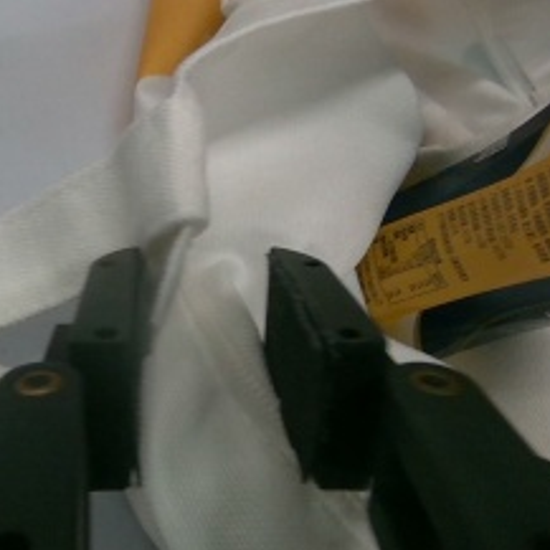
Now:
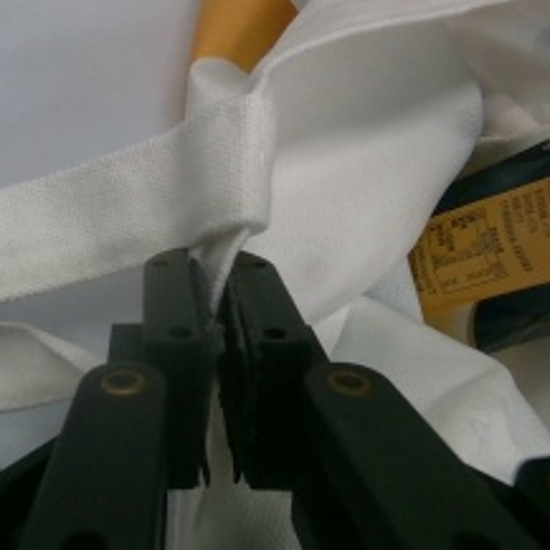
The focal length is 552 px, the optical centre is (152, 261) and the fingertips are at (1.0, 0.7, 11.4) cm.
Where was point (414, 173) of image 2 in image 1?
[361, 173]
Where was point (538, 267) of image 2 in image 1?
[474, 277]
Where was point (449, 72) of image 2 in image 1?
[383, 74]
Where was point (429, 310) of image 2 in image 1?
[377, 320]
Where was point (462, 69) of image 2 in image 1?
[395, 72]
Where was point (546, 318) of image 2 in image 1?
[487, 324]
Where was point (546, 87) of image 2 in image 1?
[476, 99]
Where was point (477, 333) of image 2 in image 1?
[424, 340]
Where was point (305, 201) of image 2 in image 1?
[254, 199]
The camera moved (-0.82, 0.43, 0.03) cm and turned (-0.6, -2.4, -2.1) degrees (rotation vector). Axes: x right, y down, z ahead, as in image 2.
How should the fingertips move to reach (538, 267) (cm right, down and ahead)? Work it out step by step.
Match in image 1: (474, 277)
Lens distortion: small
Without the rotation = (474, 277) rotated by (0.6, 2.4, 2.1) degrees = (505, 284)
Shift in x = 505 - 538 = -33 px
Pixels from centre = 505 - 152 = 353 px
Depth = (focal length * move right - pixels from centre * move ahead) / shift = (552 * (-0.82) - 353 * 0.03) / (-33) = (-452.64 - 10.59) / (-33) = -463.23 / (-33) = 14.0 cm
Right of the camera = (x - centre x) * depth / focal length = (538 - 152) * 14.0 / 552 = 9.8 cm
Down from the camera = (y - centre y) * depth / focal length = (267 - 261) * 14.0 / 552 = 0.2 cm
From the fingertips = (right, down, depth) - fingertips = (9.8, 0.2, 14.0) - (1.0, 0.7, 11.4) = (8.8, -0.5, 2.6) cm
Is that point where the fingertips would close? no
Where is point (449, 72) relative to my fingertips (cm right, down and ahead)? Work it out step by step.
Match in image 1: (383, 74)
Lens distortion: small
Without the rotation = (383, 74) rotated by (0.6, 2.4, 2.1) degrees = (419, 73)
Shift in x = 419 - 449 = -30 px
Pixels from centre = 419 - 152 = 267 px
Depth = (focal length * move right - pixels from centre * move ahead) / shift = (552 * (-0.82) - 267 * 0.03) / (-30) = (-452.64 - 8.01) / (-30) = -460.65 / (-30) = 15.4 cm
Right of the camera = (x - centre x) * depth / focal length = (449 - 152) * 15.4 / 552 = 8.3 cm
Down from the camera = (y - centre y) * depth / focal length = (72 - 261) * 15.4 / 552 = -5.3 cm
From the fingertips = (right, down, depth) - fingertips = (8.3, -5.3, 15.4) - (1.0, 0.7, 11.4) = (7.3, -6.0, 4.0) cm
Is that point where the fingertips would close? no
